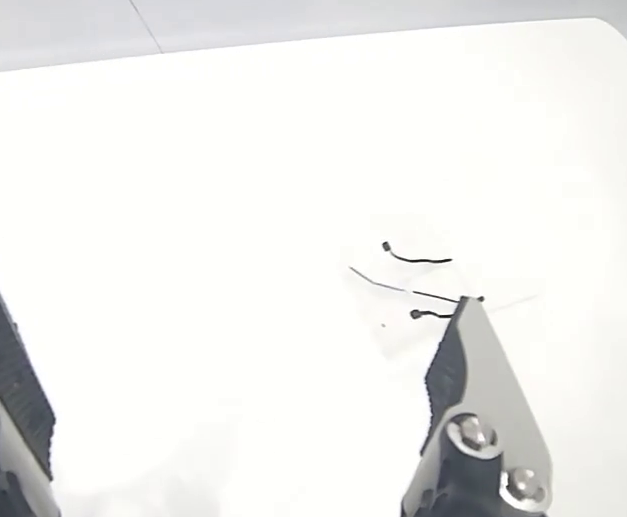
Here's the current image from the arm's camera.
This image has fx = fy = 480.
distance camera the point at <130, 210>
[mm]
273 mm
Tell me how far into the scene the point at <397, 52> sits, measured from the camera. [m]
0.474 m
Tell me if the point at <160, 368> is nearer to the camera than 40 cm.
Yes
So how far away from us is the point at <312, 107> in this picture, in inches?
15.2 in
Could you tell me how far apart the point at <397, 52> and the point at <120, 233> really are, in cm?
33.3 cm
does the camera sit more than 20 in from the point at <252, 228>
No
